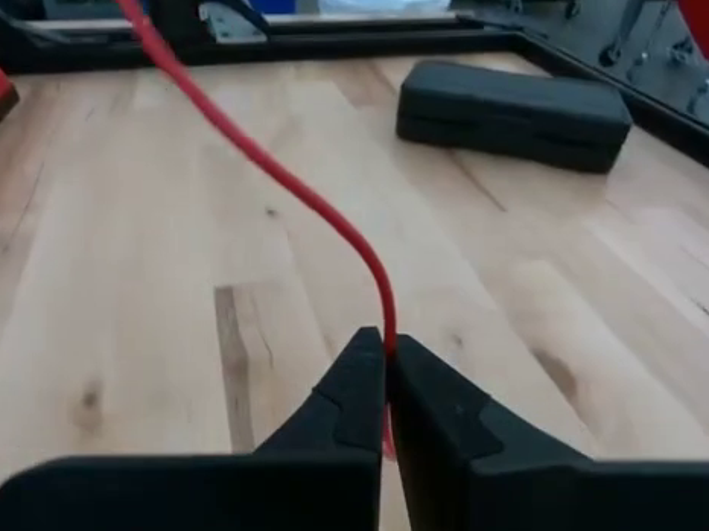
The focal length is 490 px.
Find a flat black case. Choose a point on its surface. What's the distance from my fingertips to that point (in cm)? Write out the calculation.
Where the fingertips would meet: at (388, 351), depth ≈ 10.9 cm
Flat black case: at (513, 114), depth ≈ 33.9 cm
Forward = object depth − fingertip depth = 33.9 − 10.9 = 23.0 cm
Right of the fingertips ≈ 10.9 cm
Down from the fingertips ≈ -12.4 cm
Total distance = √(forward² + right² + down²) = √(23.0² + 10.9² + (-12.4)²) = 28.3 cm
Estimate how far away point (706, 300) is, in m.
0.25
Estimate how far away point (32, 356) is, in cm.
20.4
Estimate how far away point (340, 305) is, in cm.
23.4
